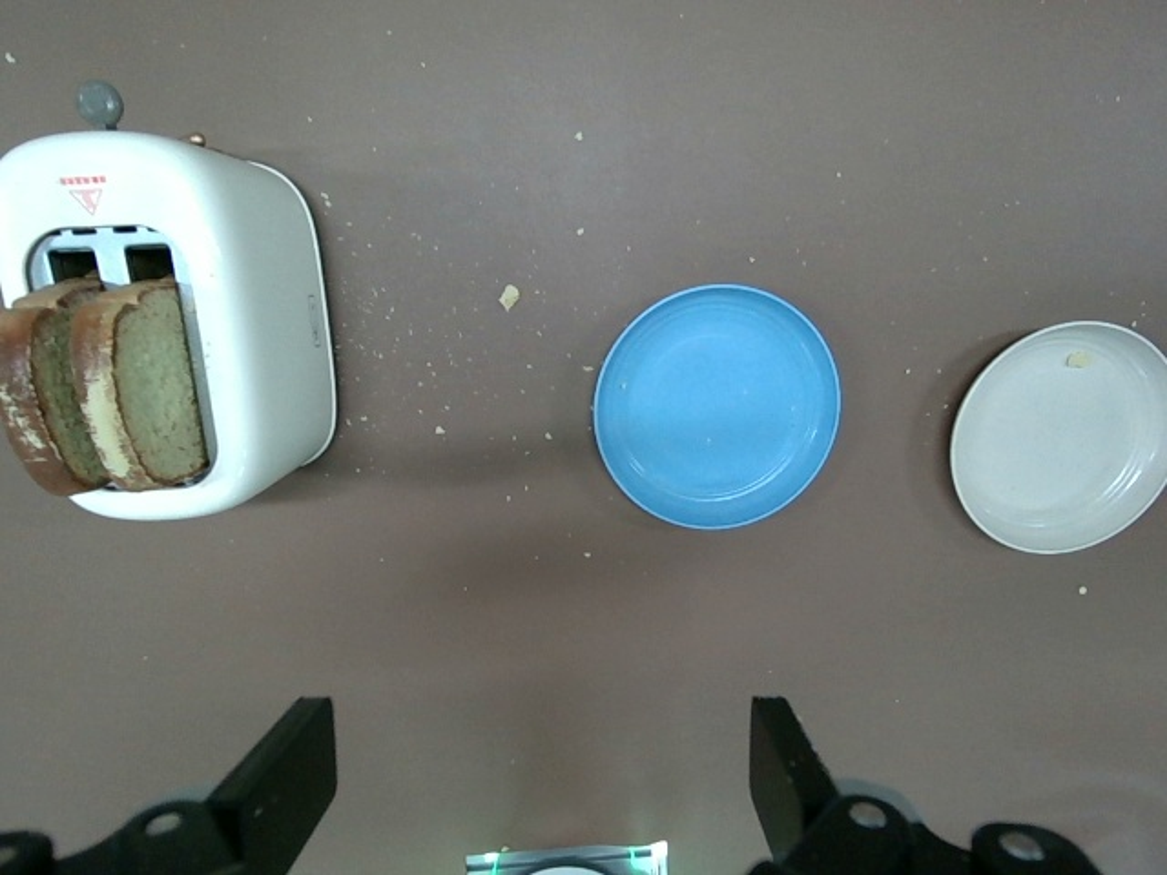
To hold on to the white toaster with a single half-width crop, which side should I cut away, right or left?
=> right
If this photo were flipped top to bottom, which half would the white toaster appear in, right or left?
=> left
